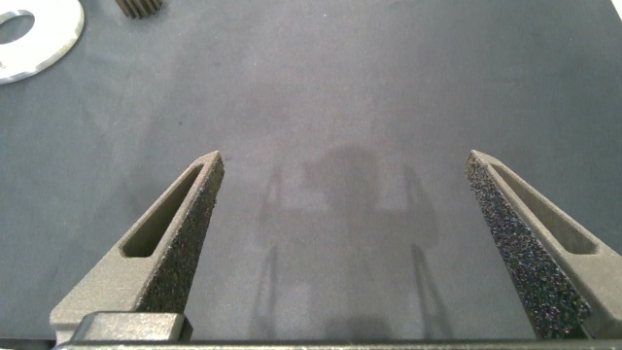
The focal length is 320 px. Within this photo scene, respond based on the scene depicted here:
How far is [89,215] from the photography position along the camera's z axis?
0.246 meters

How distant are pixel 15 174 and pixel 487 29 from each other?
441mm

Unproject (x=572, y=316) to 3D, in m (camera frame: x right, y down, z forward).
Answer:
(0.058, 0.032, 0.071)

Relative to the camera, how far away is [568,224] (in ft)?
0.280

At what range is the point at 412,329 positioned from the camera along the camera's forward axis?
0.202 m

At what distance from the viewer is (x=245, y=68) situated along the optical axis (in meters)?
0.296

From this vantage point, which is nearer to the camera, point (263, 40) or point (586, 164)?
point (586, 164)

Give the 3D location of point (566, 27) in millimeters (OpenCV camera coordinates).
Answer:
(237, -140, 296)

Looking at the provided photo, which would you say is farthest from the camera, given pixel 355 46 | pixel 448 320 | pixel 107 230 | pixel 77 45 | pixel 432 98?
pixel 77 45

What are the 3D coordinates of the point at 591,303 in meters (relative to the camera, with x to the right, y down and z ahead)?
(0.058, 0.027, 0.066)

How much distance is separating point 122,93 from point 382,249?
27.0 centimetres

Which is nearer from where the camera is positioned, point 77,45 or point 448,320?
point 448,320

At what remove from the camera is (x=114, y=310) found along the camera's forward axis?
6.4 cm

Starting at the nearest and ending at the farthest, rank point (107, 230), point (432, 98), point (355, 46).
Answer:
1. point (107, 230)
2. point (432, 98)
3. point (355, 46)

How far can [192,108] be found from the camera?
0.920ft

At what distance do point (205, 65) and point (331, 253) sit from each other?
21.2cm

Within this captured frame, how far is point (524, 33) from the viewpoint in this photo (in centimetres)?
29.5

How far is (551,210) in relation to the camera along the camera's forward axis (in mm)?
90

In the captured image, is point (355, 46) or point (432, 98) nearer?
point (432, 98)

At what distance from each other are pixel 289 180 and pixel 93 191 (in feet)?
0.523

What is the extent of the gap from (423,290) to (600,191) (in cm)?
15.4

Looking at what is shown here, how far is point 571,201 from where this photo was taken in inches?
9.03

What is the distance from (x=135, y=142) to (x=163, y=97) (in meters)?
0.049
